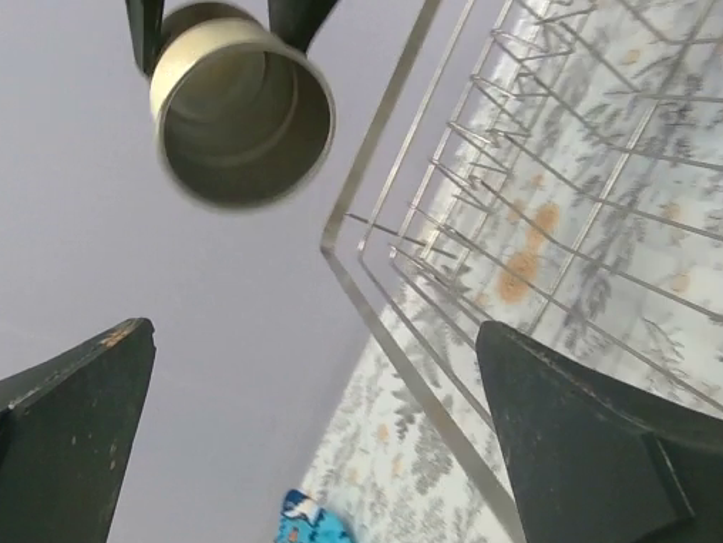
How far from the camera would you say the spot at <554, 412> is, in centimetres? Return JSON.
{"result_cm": 10.6}
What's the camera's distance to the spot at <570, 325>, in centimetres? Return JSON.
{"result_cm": 34.3}
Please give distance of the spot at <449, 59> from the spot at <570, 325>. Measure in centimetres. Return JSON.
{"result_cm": 32.5}
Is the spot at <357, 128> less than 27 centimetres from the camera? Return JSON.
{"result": false}
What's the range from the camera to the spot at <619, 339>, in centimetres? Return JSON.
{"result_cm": 30.7}
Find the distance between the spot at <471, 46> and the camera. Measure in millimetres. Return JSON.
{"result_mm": 562}
